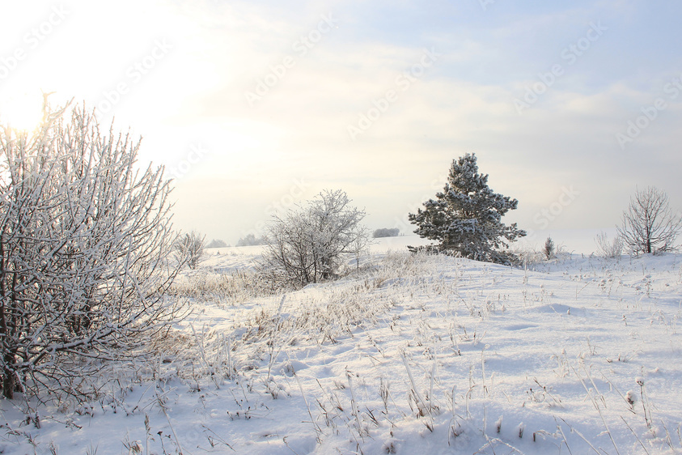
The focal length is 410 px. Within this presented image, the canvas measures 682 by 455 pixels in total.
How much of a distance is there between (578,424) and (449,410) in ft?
2.64

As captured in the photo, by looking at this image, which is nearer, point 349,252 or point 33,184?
point 33,184

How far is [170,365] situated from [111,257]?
1.61 m

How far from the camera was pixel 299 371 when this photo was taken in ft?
15.6

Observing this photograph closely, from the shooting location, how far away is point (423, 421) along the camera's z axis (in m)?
2.86

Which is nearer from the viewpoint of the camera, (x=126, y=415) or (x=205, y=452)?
(x=205, y=452)

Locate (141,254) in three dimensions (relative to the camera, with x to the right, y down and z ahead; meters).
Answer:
(-2.61, 0.36, 5.35)

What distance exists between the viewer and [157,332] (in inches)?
223

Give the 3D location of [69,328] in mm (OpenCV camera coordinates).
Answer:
(-3133, 1163, 4716)

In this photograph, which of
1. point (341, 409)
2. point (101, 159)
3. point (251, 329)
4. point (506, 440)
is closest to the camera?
point (506, 440)

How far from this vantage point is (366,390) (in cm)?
379

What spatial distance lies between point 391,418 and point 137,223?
3.86 metres

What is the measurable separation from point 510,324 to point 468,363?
1.63 metres

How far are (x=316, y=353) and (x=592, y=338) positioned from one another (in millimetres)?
3261

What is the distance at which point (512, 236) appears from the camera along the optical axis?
2411cm

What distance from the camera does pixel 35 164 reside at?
13.3ft

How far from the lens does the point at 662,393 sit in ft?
10.1

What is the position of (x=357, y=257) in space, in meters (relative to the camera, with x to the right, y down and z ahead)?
(0.78, 1.40, 18.77)

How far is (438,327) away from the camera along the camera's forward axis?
559 centimetres

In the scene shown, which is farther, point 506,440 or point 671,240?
point 671,240

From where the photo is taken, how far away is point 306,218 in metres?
18.0

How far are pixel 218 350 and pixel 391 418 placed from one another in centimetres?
332

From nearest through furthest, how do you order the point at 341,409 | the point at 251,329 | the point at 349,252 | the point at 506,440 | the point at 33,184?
1. the point at 506,440
2. the point at 341,409
3. the point at 33,184
4. the point at 251,329
5. the point at 349,252
